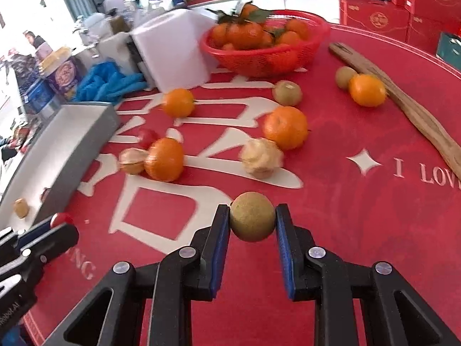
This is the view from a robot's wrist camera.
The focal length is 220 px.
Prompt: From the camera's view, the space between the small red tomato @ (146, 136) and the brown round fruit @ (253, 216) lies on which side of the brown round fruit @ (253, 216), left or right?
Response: Left

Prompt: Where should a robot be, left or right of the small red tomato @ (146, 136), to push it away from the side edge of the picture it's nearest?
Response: Left

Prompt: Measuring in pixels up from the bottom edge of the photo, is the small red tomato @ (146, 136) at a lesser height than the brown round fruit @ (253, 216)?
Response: No

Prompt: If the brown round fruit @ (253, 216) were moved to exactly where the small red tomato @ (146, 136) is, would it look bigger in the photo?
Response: No

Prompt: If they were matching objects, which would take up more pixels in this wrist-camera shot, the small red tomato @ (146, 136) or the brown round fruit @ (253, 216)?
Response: The brown round fruit

